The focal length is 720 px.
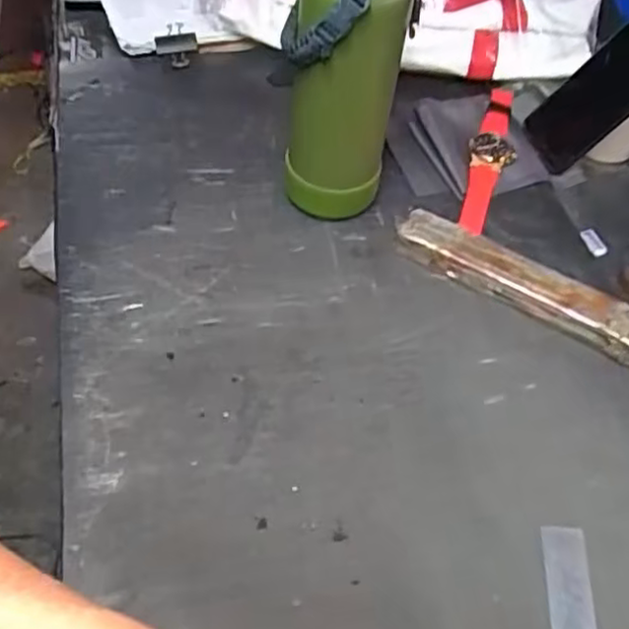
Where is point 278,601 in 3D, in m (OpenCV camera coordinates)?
(-0.025, 0.193, 0.499)

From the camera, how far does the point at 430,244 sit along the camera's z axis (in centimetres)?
66.8

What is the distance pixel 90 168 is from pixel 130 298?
0.625 ft

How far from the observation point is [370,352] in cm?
62.3

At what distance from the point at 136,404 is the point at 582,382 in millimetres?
368

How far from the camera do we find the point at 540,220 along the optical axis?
2.451ft

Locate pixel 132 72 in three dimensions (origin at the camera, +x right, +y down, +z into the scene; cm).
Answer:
(-21.6, -28.7, 83.4)

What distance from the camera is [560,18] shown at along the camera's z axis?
0.868 meters

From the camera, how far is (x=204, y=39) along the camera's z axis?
87.6 centimetres

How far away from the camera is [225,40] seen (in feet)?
2.907

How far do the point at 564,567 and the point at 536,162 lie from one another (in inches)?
17.16

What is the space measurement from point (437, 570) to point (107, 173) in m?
0.487

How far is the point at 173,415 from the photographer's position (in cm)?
56.7

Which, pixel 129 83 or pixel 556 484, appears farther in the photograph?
pixel 129 83

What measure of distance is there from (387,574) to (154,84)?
1.912ft

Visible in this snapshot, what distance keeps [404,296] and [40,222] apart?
140.4 centimetres

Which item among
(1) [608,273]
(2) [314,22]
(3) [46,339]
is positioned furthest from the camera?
(3) [46,339]

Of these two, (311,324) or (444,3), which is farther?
(444,3)

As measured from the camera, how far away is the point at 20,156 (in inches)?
78.28

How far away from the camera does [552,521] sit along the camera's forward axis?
542 mm

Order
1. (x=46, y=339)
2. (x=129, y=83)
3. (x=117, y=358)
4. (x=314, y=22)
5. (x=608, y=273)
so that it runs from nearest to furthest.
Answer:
(x=314, y=22) < (x=117, y=358) < (x=608, y=273) < (x=129, y=83) < (x=46, y=339)

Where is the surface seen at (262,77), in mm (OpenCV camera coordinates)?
(-62, -282, 842)

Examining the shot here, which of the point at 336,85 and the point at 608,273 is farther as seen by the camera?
the point at 608,273
